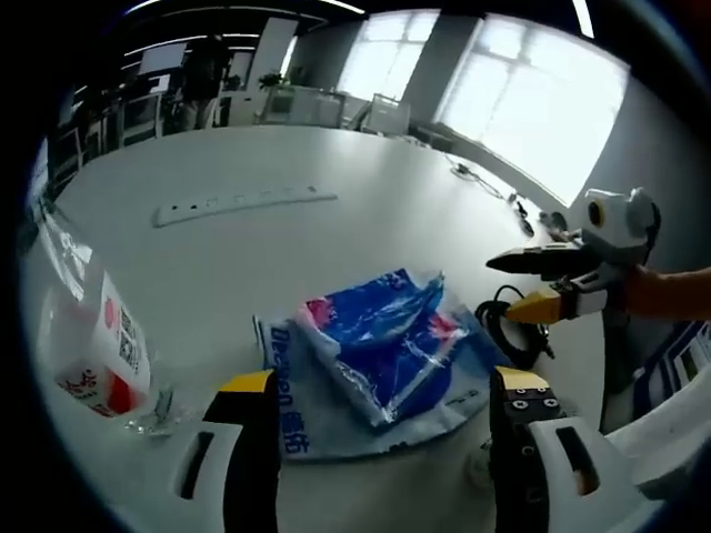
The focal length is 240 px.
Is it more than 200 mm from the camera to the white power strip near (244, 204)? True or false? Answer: true
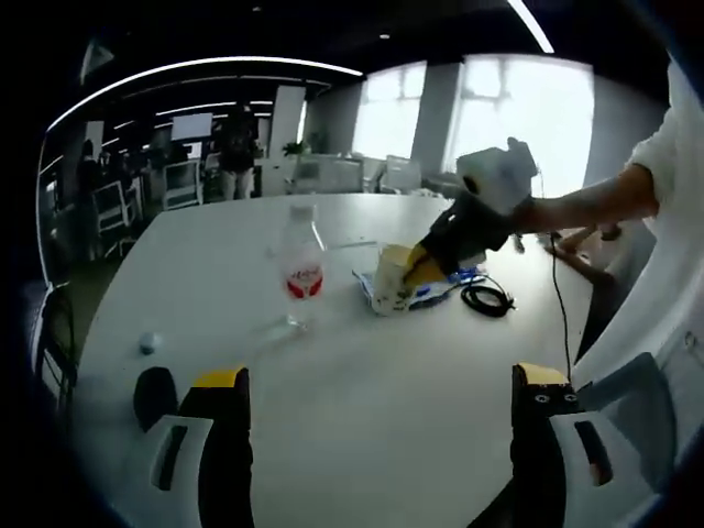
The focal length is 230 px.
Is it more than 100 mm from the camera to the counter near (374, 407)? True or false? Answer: true
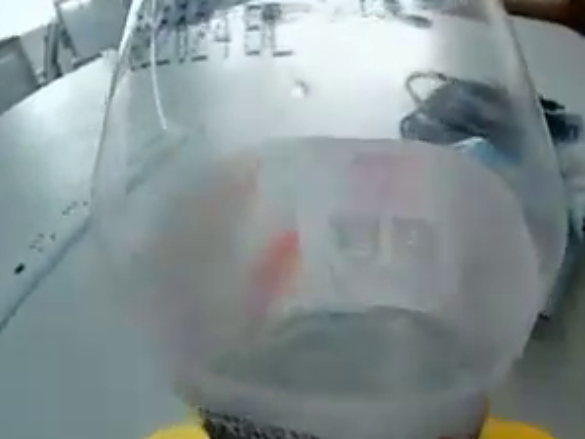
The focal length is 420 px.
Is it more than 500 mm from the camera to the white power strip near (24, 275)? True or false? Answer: false
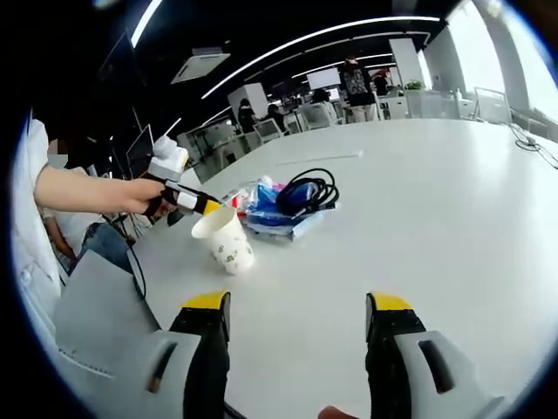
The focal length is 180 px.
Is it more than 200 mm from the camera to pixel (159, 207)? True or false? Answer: true
